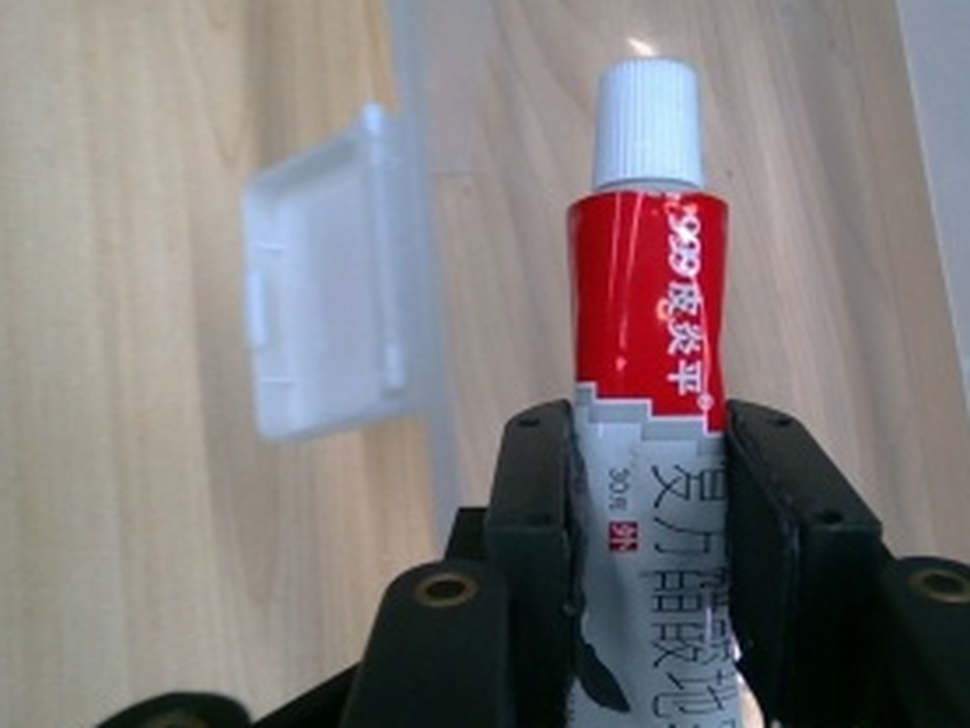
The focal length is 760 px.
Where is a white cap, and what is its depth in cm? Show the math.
Location: (649, 85)
Endpoints: (598, 126), (696, 123)
Span in pixels = √((696 − 598)² + (126 − 123)²) = 98 px
Physical span ≈ 1.3 cm
Depth = focal length × physical span ÷ span in pixels = 760 × 1.3 ÷ 98 = 10.1 cm
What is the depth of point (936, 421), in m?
0.285
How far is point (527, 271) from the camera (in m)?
0.263
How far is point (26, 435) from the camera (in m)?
0.227
